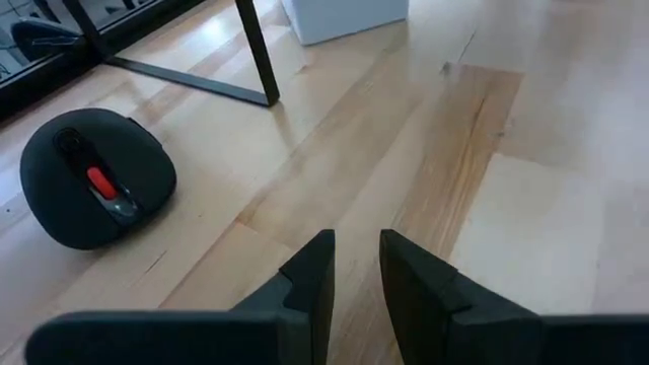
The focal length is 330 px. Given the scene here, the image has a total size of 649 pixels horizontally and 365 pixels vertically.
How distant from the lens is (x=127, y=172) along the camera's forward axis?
15.1 cm

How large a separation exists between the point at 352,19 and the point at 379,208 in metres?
0.170

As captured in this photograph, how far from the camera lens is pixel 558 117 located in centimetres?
16.6

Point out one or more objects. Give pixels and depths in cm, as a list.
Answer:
- mouse [96, 190]: 14.5 cm

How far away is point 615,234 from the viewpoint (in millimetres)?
122

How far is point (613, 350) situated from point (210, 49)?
30.9 centimetres

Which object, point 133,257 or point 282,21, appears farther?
point 282,21

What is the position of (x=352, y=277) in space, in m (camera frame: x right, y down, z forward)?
(0.010, 0.035, 0.127)

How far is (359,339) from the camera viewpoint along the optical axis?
112mm

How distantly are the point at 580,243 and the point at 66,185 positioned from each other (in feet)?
0.703

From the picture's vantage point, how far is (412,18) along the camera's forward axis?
0.845 ft

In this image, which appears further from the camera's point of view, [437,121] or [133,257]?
[437,121]

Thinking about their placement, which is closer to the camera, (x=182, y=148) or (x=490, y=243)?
(x=490, y=243)

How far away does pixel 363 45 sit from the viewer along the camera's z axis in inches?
9.57

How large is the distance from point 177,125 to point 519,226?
0.200 metres

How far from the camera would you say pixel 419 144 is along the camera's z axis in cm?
16.8

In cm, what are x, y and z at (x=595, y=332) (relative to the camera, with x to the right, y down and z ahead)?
(2.9, 1.6, 3.5)

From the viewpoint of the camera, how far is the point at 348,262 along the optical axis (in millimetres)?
132
